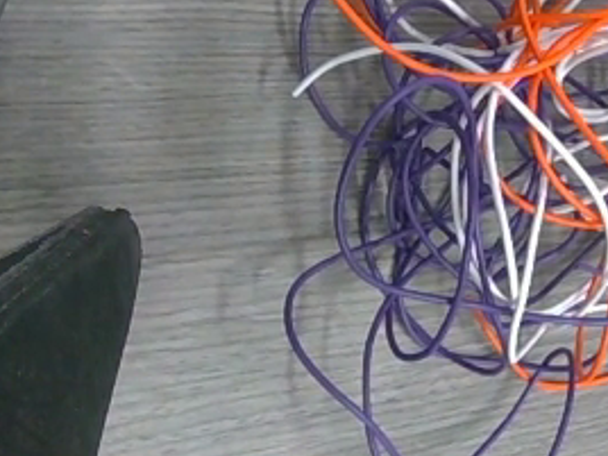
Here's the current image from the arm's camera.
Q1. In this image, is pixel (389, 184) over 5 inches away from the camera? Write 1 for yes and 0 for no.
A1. 1

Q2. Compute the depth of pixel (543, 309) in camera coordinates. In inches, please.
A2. I'd say 10.6 inches.

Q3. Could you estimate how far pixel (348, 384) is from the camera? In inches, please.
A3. Looks like 9.9 inches.

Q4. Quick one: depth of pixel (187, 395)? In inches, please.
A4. I'd estimate 9.3 inches.

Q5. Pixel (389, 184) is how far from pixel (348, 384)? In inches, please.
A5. Just about 2.2 inches.

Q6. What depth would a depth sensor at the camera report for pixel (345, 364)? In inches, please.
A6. About 9.8 inches.

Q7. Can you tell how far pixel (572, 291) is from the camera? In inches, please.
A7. 10.7 inches or so.

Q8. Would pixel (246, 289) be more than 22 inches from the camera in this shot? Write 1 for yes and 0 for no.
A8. 0

